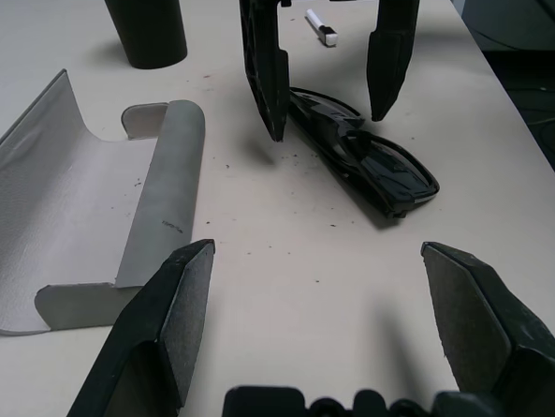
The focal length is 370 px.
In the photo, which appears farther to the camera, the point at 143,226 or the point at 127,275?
the point at 143,226

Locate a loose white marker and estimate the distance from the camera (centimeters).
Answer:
(319, 25), 40.0 centimeters

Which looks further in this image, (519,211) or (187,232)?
(519,211)

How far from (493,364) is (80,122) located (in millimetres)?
264

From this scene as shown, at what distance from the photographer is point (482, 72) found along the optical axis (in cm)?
32.5

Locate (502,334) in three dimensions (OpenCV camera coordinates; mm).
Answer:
(47, 26, 75)

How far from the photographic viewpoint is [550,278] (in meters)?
0.16

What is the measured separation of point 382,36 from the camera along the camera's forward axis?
21.5 cm

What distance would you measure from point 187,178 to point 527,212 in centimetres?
18.4

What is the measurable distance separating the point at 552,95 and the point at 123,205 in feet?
7.64

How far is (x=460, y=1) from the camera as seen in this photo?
143.9 cm

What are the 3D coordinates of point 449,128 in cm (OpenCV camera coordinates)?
(12.2, -5.7, 25.9)

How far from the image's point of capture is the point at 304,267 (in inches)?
6.93

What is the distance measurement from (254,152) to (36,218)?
5.23 inches

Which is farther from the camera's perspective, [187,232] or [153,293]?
[187,232]

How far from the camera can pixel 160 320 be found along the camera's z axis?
77 mm

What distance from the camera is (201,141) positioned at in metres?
0.24

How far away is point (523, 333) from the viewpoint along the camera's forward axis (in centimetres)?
7.4
